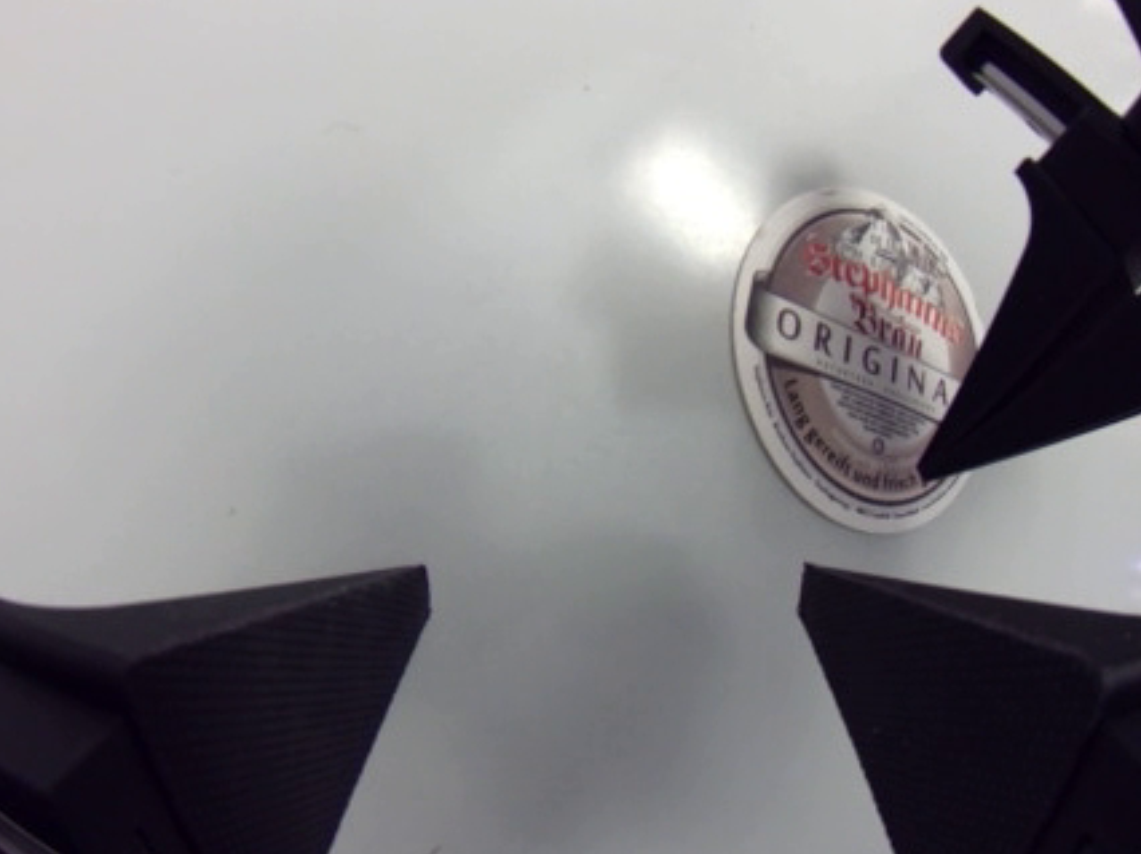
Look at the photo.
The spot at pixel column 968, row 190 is 0 inches above the table.
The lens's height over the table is 5 inches.
